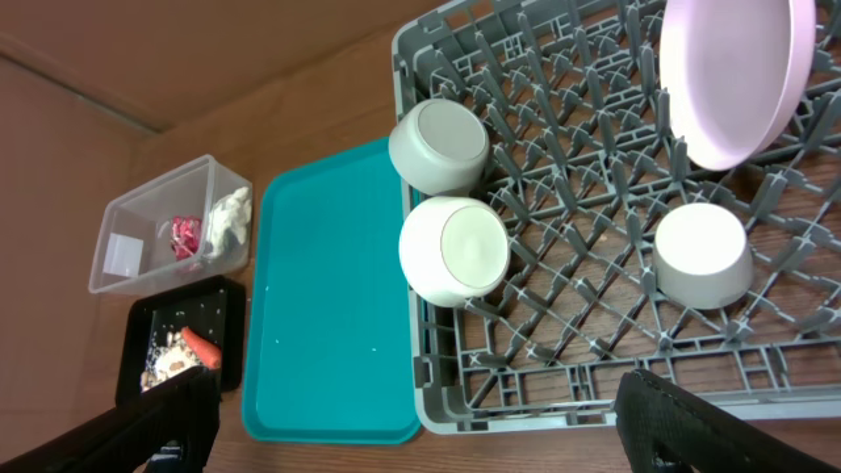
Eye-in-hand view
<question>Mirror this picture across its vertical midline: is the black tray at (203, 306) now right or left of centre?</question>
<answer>right</answer>
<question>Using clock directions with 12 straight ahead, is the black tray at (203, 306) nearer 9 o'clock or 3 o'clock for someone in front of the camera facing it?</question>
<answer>3 o'clock</answer>
